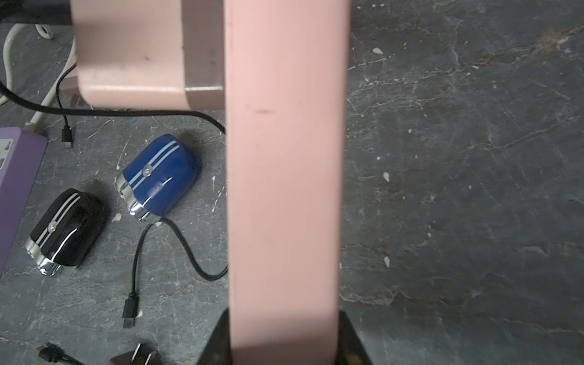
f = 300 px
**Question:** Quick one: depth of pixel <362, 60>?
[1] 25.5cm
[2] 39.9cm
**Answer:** [1]

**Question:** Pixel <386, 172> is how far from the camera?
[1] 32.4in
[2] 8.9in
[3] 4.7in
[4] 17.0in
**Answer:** [2]

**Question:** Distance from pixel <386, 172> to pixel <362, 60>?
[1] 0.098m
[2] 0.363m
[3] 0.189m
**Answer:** [1]

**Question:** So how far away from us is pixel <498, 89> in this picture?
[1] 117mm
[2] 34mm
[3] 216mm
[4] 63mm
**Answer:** [3]

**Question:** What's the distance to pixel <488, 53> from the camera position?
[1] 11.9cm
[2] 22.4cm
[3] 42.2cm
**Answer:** [2]

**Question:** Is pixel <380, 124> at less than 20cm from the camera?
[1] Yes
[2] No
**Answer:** [2]

